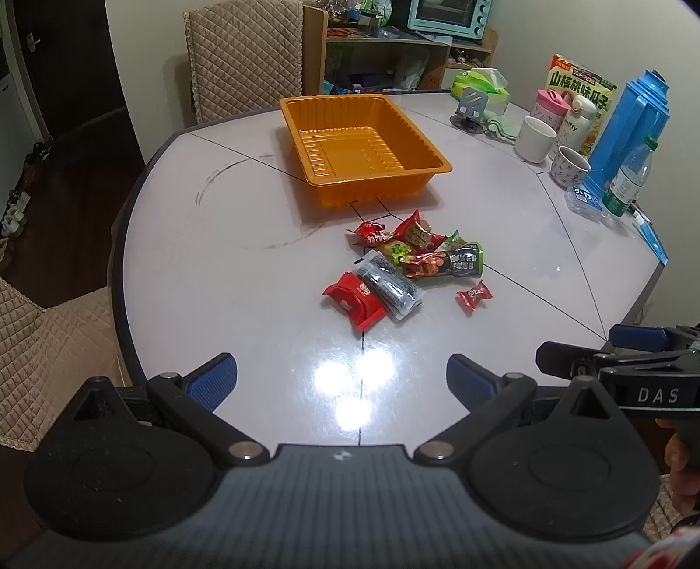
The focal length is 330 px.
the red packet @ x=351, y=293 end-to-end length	61 mm
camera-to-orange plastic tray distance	561 mm
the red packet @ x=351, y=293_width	34 mm
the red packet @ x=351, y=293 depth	350 mm
